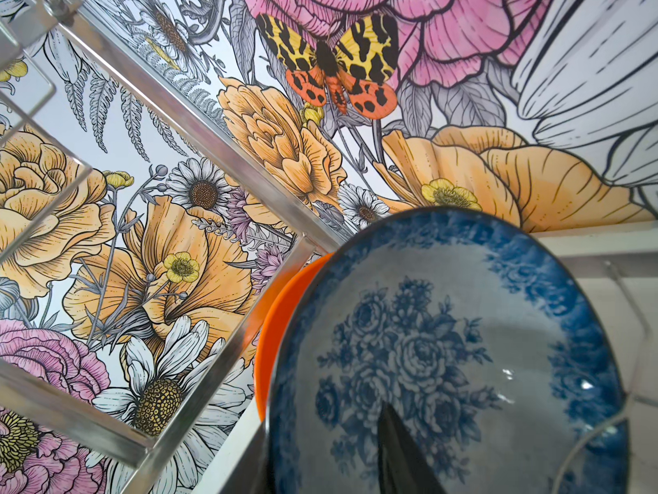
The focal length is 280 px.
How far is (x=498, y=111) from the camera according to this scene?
0.646 feet

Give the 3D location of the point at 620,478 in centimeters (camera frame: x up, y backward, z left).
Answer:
(-6.9, -8.3, -9.3)

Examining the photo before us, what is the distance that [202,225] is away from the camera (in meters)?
0.56

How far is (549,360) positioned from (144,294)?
605 millimetres

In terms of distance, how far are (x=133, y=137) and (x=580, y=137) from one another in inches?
25.47

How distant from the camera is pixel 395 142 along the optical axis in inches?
11.31

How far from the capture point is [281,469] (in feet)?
0.22

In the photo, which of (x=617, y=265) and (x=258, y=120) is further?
(x=258, y=120)

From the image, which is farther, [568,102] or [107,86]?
[107,86]

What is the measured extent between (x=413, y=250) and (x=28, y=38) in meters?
0.22

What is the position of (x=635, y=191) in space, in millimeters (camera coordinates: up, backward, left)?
(33, -179, -198)

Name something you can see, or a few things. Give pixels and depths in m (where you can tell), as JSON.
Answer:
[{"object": "orange bowl", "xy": [281, 308], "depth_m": 0.132}, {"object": "blue-white bowl", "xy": [435, 342]}]

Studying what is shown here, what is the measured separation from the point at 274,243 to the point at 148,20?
0.38 m

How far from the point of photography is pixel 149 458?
0.501 feet

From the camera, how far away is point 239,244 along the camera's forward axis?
1.926ft

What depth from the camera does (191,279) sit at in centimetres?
55.1

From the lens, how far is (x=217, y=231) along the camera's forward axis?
57.4 cm

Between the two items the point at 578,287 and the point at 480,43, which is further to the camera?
the point at 480,43
